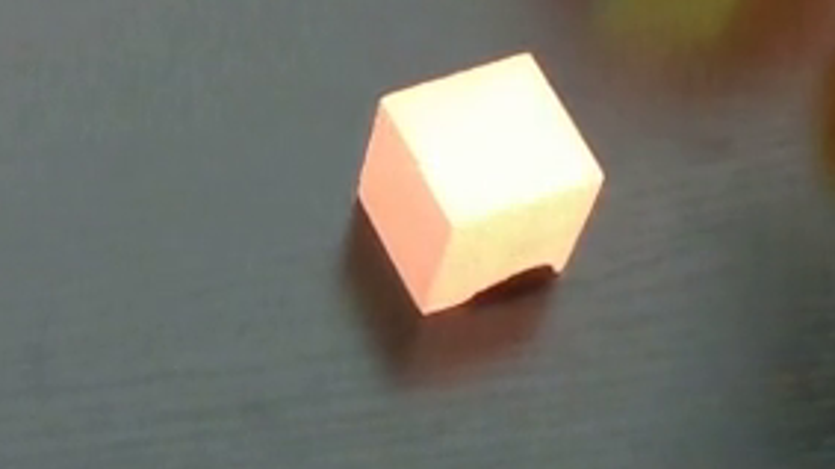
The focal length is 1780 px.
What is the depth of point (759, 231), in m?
0.433
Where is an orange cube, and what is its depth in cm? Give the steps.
Location: (482, 178)
Endpoints: (371, 216), (584, 147)
Size in the image = √((584 - 371)² + (216 - 147)²) = 224 px
Physical size ≈ 5.2 cm
Depth = focal length × physical size / size in the image = 1780 × 5.2 / 224 = 41.3 cm
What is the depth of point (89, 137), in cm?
43.7
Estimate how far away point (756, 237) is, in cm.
43.2
